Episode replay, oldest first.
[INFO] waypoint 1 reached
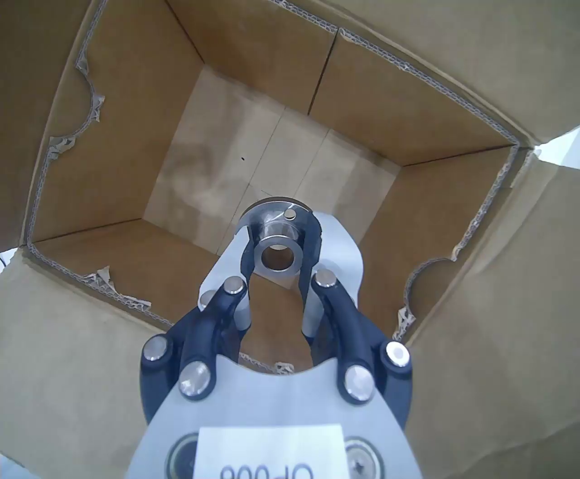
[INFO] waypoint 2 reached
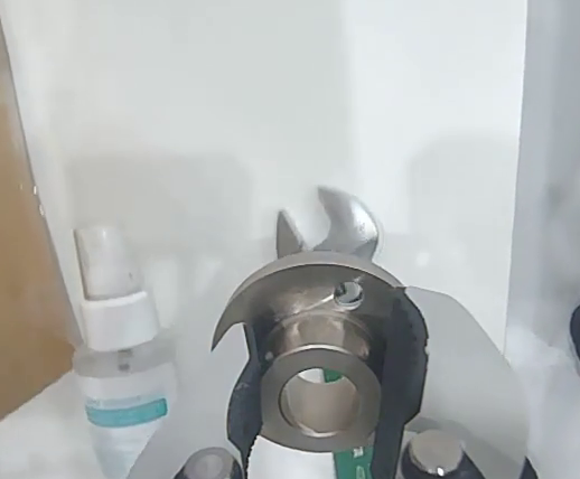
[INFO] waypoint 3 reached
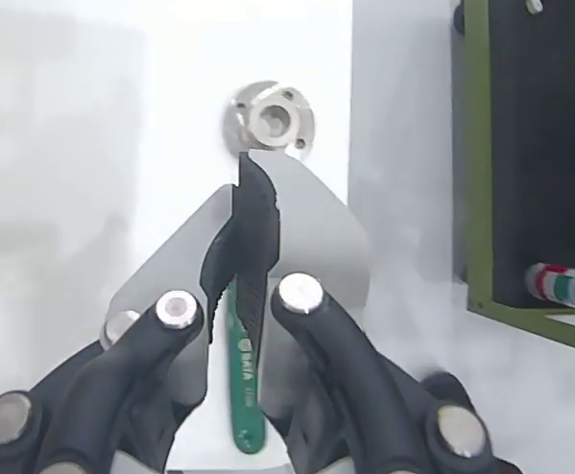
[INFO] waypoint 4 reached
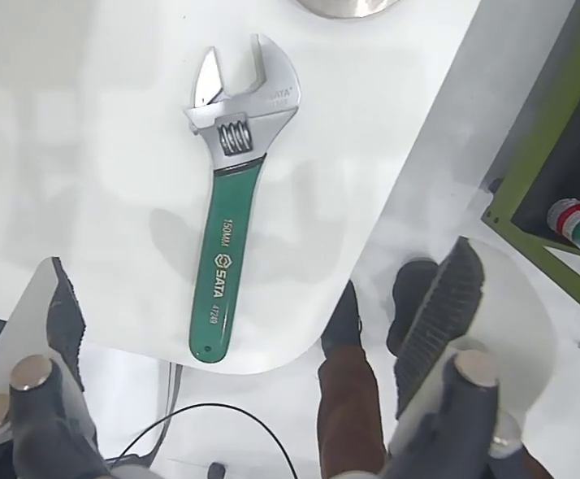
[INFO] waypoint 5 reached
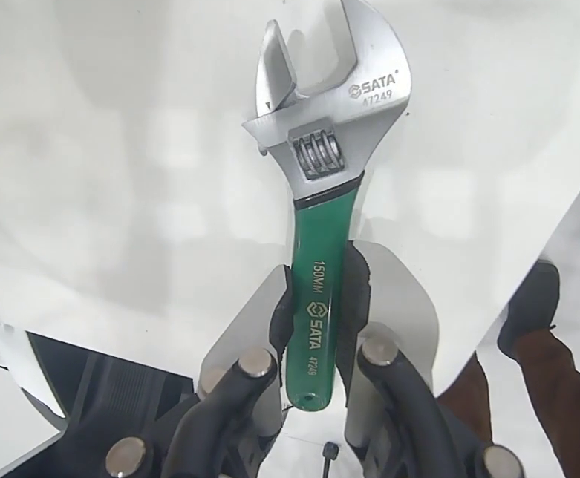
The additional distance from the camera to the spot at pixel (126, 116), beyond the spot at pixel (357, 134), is 3 cm.
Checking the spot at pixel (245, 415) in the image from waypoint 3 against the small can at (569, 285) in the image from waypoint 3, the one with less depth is the spot at pixel (245, 415) in the image from waypoint 3.
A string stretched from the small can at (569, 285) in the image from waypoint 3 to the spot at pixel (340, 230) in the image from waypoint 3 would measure 81 cm.
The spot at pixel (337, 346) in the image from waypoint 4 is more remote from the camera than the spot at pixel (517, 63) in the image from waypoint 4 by 18 cm.
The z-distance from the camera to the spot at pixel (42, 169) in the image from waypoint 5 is 14 cm.
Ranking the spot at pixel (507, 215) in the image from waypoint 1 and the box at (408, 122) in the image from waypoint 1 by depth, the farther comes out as the box at (408, 122) in the image from waypoint 1.
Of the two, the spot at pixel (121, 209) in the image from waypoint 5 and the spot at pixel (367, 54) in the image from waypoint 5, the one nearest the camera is the spot at pixel (367, 54) in the image from waypoint 5.
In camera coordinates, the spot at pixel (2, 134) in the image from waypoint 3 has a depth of 25 cm.
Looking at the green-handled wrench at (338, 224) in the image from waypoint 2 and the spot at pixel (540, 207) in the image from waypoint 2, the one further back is the spot at pixel (540, 207) in the image from waypoint 2.
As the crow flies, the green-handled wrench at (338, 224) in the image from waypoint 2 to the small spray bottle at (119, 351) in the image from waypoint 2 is 9 cm.
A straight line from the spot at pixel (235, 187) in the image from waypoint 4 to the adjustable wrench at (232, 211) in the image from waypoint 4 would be 1 cm long.
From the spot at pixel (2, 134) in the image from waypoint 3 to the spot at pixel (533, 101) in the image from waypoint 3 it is 87 cm.
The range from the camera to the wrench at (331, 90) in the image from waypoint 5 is 9 cm.
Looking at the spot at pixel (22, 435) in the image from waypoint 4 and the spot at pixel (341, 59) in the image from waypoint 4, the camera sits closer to the spot at pixel (22, 435) in the image from waypoint 4.
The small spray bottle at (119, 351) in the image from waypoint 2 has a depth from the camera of 20 cm.
